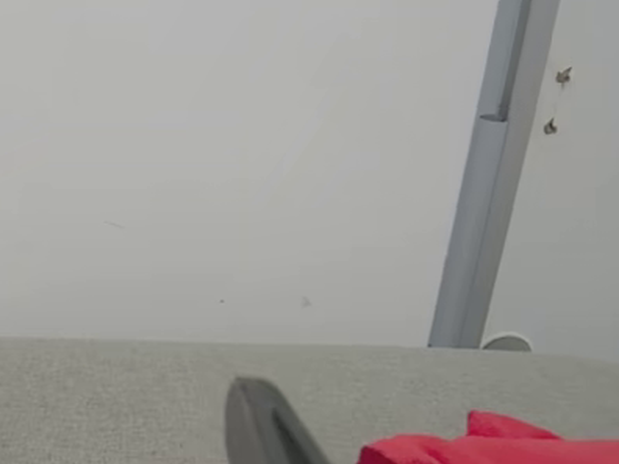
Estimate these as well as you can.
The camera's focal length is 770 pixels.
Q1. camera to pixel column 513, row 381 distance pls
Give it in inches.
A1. about 18.5 inches

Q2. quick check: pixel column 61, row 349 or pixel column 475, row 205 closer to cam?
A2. pixel column 61, row 349

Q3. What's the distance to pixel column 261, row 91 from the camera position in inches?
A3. about 22.8 inches

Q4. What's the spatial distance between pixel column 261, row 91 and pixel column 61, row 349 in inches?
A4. about 10.0 inches

